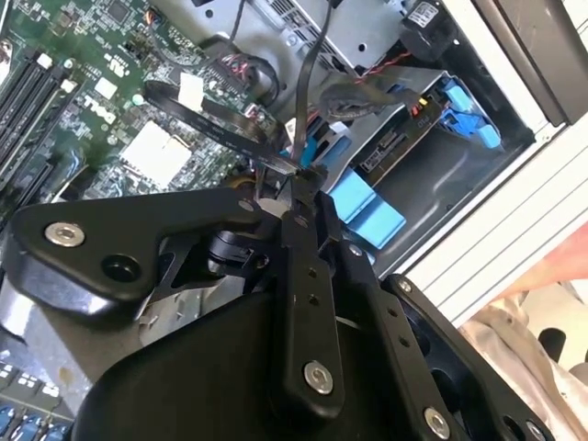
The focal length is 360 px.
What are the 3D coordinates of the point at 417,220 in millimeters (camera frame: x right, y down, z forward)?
(84, 1, 245)

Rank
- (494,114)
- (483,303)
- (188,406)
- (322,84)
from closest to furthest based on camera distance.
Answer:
(188,406)
(494,114)
(322,84)
(483,303)

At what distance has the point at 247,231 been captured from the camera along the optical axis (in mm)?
107

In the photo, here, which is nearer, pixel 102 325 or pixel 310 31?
pixel 102 325

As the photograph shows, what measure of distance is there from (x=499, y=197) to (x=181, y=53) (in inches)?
14.75

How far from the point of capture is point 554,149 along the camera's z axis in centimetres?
40.8

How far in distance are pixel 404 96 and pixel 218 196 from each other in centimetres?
13.4

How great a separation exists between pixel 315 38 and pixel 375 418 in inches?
9.62

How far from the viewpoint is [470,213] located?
8.60 inches

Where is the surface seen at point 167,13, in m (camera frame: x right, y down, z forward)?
(-0.099, -0.163, 0.283)

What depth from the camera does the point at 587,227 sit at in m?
0.578

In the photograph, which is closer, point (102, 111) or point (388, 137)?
point (388, 137)

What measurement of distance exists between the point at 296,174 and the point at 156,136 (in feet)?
0.636

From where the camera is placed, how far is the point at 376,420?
7.0 centimetres

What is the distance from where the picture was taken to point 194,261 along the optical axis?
0.102 metres

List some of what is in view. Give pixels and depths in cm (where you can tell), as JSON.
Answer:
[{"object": "thin black wire", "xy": [301, 92]}, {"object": "disk", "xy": [367, 207], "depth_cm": 22.9}]

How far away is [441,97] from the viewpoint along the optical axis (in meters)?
0.204

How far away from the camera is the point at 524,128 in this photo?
0.203 m
